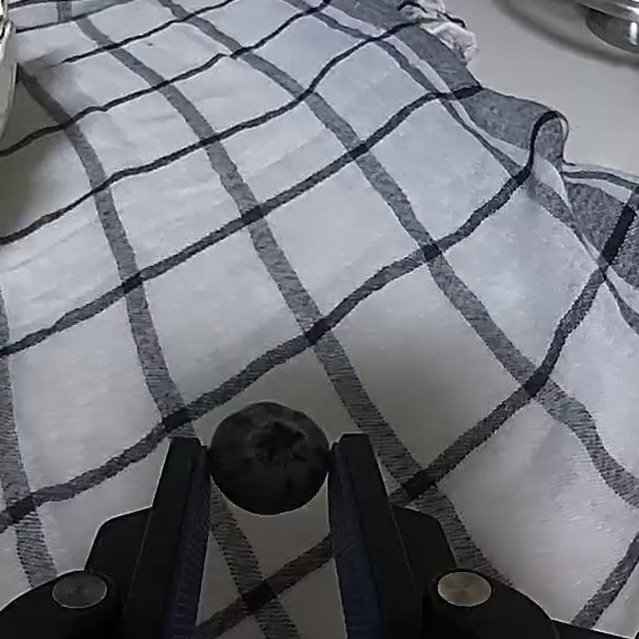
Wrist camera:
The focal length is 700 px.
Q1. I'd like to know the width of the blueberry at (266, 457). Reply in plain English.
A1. Somewhere near 20 mm.

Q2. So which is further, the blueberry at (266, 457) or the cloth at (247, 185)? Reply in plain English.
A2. The cloth, it's more distant.

